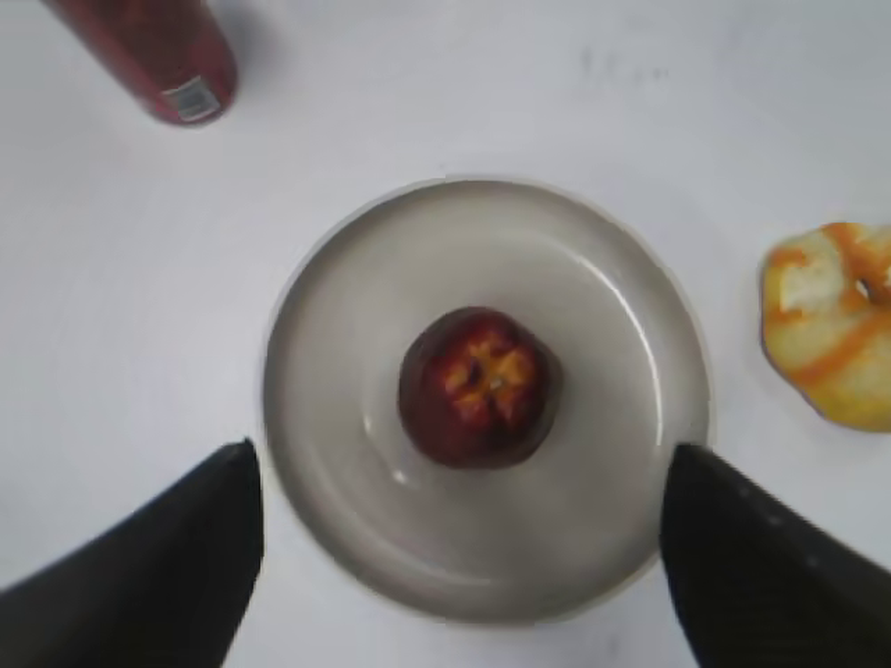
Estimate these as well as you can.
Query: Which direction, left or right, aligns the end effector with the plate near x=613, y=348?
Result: Right.
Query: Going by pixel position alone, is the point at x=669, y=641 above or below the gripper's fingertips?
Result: Below.
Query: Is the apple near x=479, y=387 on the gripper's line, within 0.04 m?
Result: No.
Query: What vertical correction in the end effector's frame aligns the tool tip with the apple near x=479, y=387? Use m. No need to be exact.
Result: Down: 0.05 m.
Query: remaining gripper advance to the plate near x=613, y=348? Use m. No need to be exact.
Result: 0.21 m.
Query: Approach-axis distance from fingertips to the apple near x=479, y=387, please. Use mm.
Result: 140 mm.
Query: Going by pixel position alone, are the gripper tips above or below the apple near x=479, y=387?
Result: Below.
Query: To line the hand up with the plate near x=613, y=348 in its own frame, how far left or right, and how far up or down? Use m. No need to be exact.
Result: Right: 0.08 m, down: 0.07 m.
